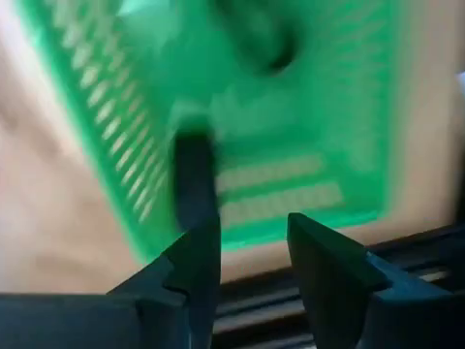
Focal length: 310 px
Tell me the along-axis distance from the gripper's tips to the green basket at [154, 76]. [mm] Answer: About 66mm.
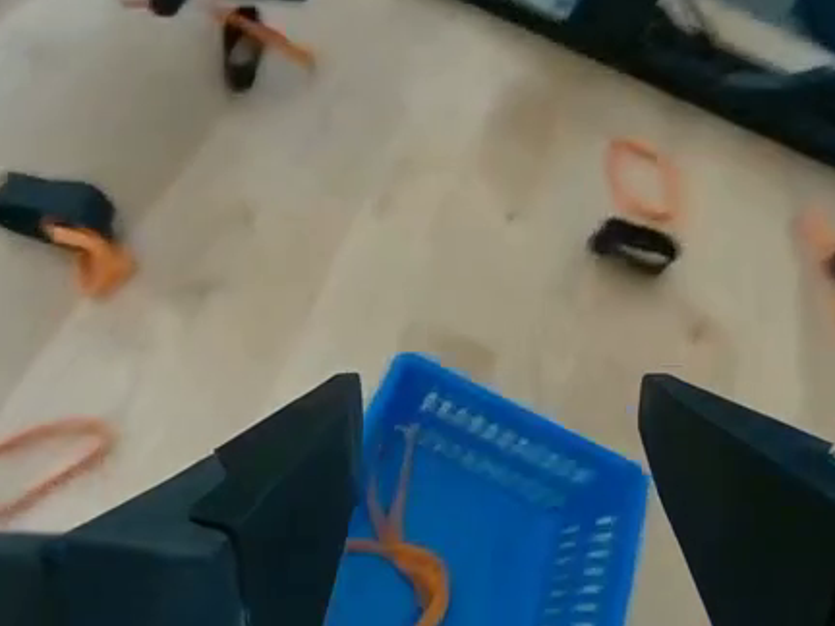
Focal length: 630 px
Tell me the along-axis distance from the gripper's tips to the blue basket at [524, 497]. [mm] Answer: About 139mm.
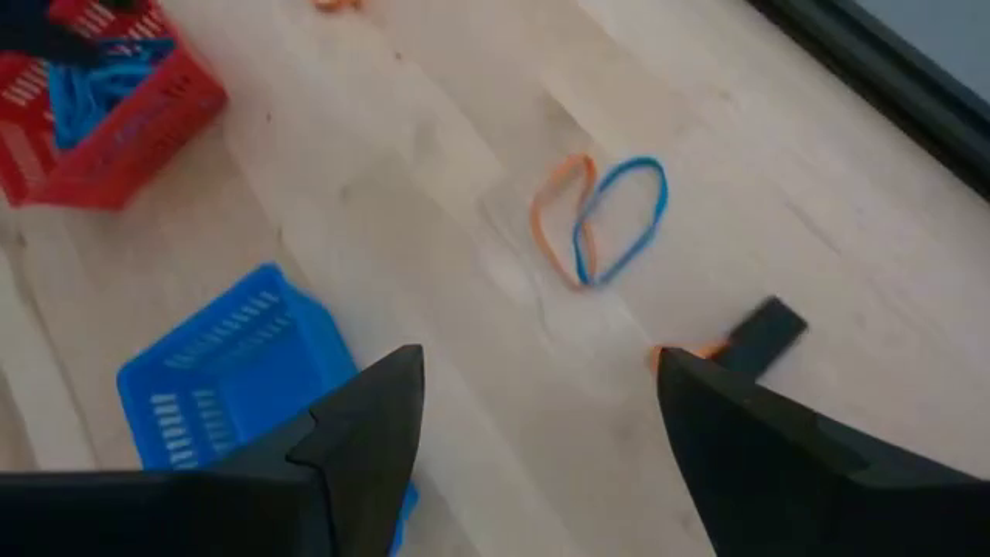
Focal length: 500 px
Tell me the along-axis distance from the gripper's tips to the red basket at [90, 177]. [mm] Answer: About 234mm.
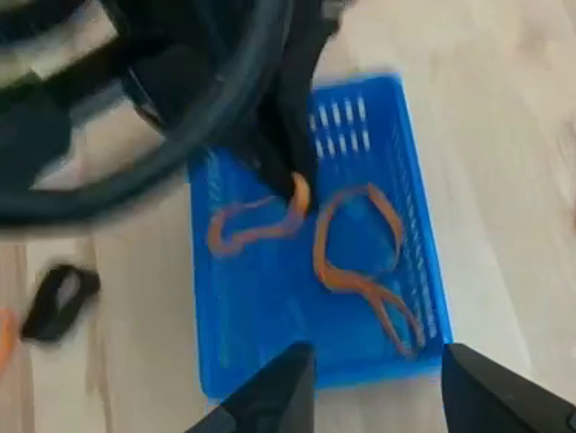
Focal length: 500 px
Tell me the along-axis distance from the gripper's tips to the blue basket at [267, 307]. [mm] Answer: About 167mm.
